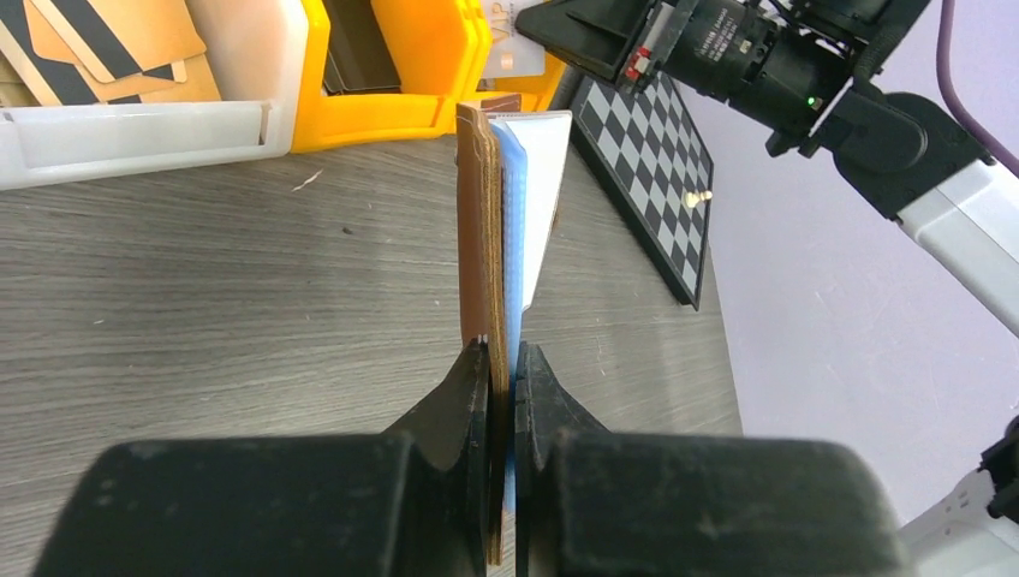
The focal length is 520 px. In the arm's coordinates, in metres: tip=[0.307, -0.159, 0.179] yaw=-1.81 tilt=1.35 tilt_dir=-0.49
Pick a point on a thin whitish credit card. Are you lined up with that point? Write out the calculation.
Thin whitish credit card: pixel (514, 57)
Spot straight below the gripper: (249, 409)
Error right in the picture ≈ 0.108 m
Error up in the picture ≈ 0.252 m
Picture right, in the arm's axes = (cos(yaw), sin(yaw)) = (cos(-1.81), sin(-1.81)) = (-0.237, -0.972)
Picture up, in the arm's axes = (-sin(yaw), cos(yaw)) = (0.972, -0.237)
Move = error right × picture right + error up × picture up = 0.108 × (-0.237, -0.972) + 0.252 × (0.972, -0.237) = (0.219, -0.165) m
Target = tip + move = (0.307, -0.159) + (0.219, -0.165) = (0.526, -0.324) m
Length of the move = √(0.219² + (-0.165)²) = 0.274 m
Lined up (within 0.02 m)? 0.274 ≥ 0.02, so no
